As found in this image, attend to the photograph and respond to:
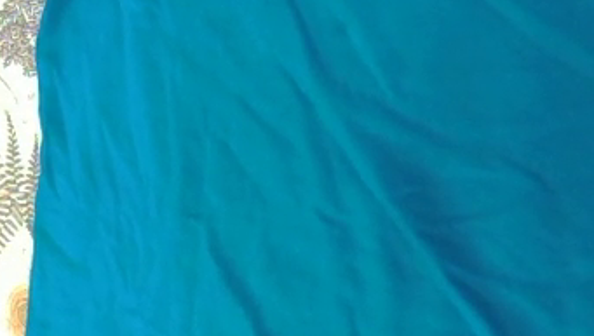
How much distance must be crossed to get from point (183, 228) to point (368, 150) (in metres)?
0.102

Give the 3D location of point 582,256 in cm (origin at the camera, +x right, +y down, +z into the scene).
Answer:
(10.3, 3.3, 27.8)

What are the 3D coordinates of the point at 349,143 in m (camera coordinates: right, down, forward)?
(0.021, -0.009, 0.321)

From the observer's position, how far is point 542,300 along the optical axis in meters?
0.284

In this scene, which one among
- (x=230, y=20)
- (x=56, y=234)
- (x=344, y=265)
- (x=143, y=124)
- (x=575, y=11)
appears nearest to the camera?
(x=575, y=11)

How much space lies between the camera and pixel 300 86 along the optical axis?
0.332m

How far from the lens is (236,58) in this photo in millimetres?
347

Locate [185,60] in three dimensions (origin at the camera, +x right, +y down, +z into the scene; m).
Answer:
(-0.053, -0.050, 0.361)

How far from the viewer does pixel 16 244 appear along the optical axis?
1.384 feet

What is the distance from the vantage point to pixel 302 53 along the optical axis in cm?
33.1

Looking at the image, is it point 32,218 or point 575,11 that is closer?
point 575,11

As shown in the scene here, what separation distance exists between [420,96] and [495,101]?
2.9cm

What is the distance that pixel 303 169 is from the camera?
13.06 inches

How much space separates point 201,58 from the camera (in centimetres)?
35.6

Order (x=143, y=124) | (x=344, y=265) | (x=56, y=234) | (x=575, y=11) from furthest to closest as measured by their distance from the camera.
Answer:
(x=56, y=234) > (x=143, y=124) > (x=344, y=265) > (x=575, y=11)

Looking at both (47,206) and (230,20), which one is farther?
(47,206)

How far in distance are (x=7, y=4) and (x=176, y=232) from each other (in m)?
0.168

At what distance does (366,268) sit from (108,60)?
170 mm

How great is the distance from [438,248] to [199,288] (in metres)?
0.120

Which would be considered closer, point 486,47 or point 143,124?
point 486,47

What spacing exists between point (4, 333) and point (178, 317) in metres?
0.134

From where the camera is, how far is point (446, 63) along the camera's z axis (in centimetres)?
30.2

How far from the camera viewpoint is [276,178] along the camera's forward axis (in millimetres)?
338
